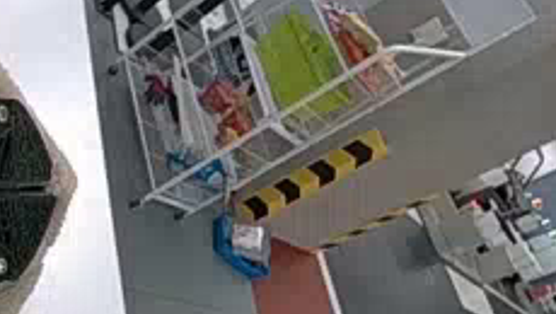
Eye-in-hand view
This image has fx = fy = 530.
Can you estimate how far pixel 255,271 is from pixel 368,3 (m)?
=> 1.41 metres.
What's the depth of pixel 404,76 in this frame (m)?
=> 2.30 metres.
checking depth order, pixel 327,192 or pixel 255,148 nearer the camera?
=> Pixel 255,148.
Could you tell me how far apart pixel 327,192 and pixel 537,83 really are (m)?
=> 1.02 metres.
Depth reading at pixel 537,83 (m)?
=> 2.29 metres.
